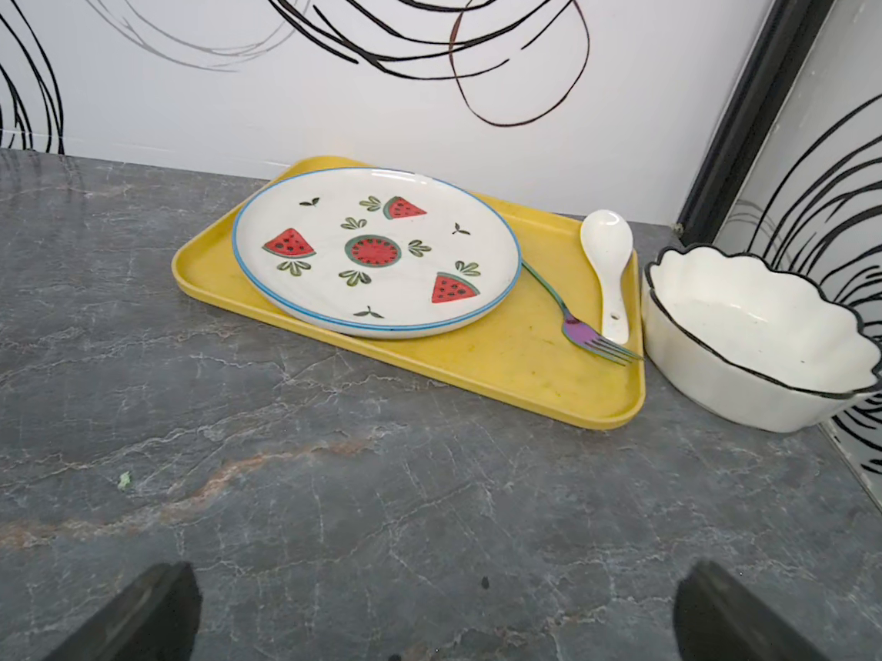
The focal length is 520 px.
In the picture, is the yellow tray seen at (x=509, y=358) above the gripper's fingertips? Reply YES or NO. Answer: YES.
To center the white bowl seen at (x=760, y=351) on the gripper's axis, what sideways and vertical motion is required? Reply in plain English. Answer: The alignment correction needed for the white bowl seen at (x=760, y=351) in the end effector's frame is 8.7 inches to the right and 4.1 inches down.
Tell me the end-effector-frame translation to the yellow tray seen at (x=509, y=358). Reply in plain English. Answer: The hand-frame displacement from the fingertips to the yellow tray seen at (x=509, y=358) is 1.7 inches to the right, 3.5 inches down and 8.2 inches forward.
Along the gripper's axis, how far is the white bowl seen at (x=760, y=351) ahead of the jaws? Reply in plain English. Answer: The approach depth from the fingertips to the white bowl seen at (x=760, y=351) is about 9.4 inches.
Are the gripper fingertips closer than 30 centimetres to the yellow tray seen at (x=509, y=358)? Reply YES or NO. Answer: YES
